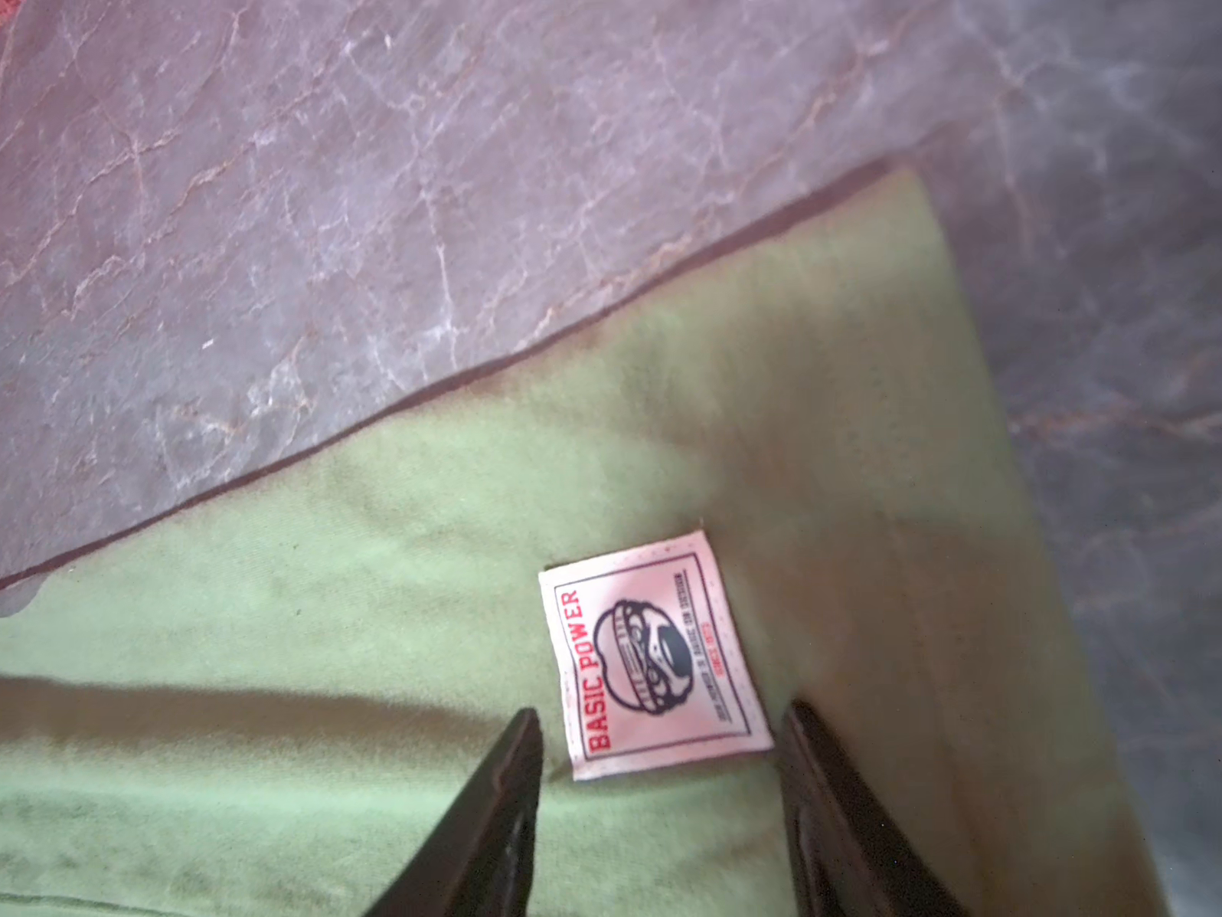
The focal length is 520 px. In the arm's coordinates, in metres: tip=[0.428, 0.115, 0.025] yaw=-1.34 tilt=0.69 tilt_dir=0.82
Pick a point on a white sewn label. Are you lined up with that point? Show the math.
White sewn label: pixel (661, 704)
Where the gripper would land, going straight down: (671, 717)
Offset right in the image ≈ -0.002 m
Offset up in the image ≈ 0.001 m
Image right, in the arm's axes = (cos(yaw), sin(yaw)) = (cos(-1.34), sin(-1.34)) = (0.229, -0.973)
Image up, in the arm's axes = (-sin(yaw), cos(yaw)) = (0.973, 0.229)
Move = offset right × image right + offset up × image up = -0.002 × (0.229, -0.973) + 0.001 × (0.973, 0.229) = (0.001, 0.002) m
New position = tip + move = (0.428, 0.115) + (0.001, 0.002) = (0.429, 0.117) m
Length of the move = √(0.001² + 0.002²) = 0.002 m
Lined up (within 0.02 m)? 0.002 < 0.02, so yes
